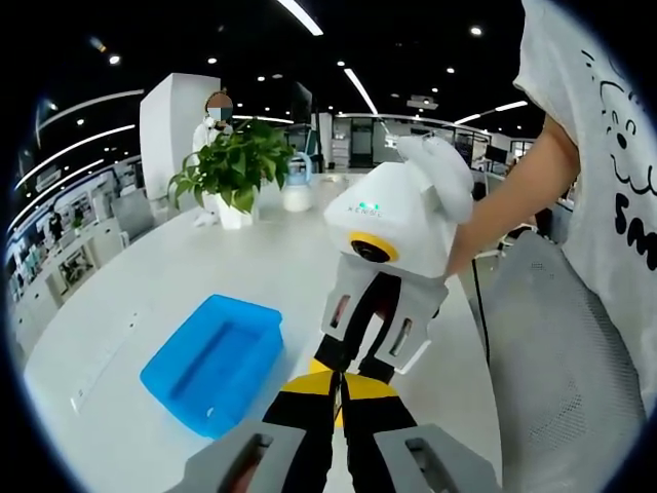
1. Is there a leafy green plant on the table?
Yes, a leafy green plant stands on the table.
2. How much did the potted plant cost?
The photo can't show what the potted plant cost, so I can't tell.
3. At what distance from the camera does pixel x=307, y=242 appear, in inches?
About 20.7 inches.
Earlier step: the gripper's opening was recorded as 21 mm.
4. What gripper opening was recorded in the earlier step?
The recorded gripper opening was 21 mm.
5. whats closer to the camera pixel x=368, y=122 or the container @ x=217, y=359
Pretty sure it's the container @ x=217, y=359.
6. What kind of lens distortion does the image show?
Wide fisheye distortion
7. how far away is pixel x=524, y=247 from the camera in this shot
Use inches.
I'd say 9.5 inches.
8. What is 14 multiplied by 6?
14 multiplied by 6 is 84.
